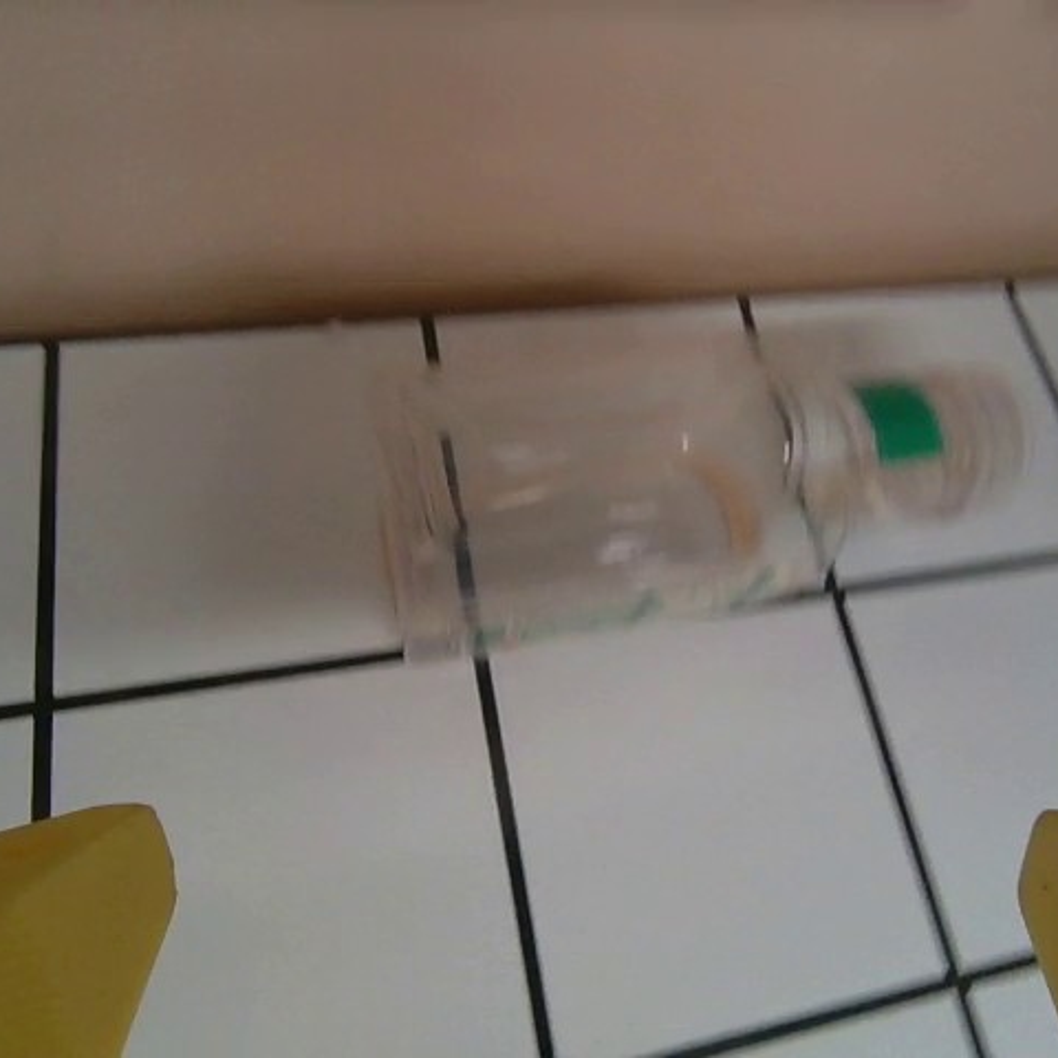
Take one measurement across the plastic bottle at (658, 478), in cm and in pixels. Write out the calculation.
Physical size ≈ 16.3 cm
Edges: (387, 521), (1020, 422)
Size in pixels = √((1020 − 387)² + (521 − 422)²) = 641 px
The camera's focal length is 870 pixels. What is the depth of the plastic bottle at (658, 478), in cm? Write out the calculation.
Depth = focal length × physical size ÷ size in pixels = 870 × 16.3 ÷ 641 = 22.1 cm
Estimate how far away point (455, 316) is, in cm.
25.9
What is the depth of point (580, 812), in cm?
20.7
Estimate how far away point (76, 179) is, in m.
0.193
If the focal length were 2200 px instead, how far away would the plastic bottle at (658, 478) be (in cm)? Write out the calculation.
Depth = focal length × physical size ÷ size in pixels = 2200 × 16.3 ÷ 641 = 55.9 cm
